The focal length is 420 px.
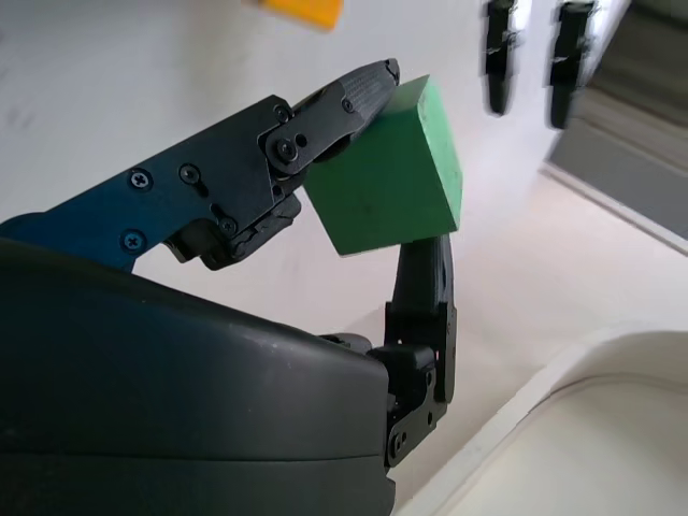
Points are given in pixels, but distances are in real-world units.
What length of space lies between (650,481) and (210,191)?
805 mm

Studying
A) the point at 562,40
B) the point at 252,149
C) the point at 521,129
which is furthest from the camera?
the point at 521,129

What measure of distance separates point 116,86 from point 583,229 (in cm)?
97.0

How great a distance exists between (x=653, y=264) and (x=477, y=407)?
547mm

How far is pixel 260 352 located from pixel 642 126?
5.809 ft

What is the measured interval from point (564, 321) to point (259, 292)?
58.6cm

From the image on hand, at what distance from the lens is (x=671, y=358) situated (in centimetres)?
74.6

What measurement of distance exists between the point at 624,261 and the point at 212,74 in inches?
36.22

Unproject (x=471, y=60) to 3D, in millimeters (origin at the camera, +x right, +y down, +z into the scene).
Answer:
(132, -222, 470)

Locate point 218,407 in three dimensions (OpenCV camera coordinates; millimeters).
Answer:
(-19, 21, 60)

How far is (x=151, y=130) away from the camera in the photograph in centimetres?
29.9

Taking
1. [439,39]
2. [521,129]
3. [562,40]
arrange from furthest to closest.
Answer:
[521,129], [439,39], [562,40]

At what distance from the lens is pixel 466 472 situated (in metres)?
0.558

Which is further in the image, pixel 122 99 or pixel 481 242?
pixel 481 242

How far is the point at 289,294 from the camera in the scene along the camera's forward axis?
56.0 cm

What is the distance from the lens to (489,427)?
58.9cm

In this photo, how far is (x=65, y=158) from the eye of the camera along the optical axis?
27.3 centimetres

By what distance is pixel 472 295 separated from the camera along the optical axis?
82.7 centimetres

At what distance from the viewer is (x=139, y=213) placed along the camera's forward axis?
0.238 feet

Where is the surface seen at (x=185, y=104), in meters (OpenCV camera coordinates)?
(-0.121, -0.112, 0.305)

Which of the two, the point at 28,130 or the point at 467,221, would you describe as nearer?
the point at 28,130

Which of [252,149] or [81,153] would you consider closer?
[252,149]

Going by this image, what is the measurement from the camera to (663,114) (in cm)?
138.9
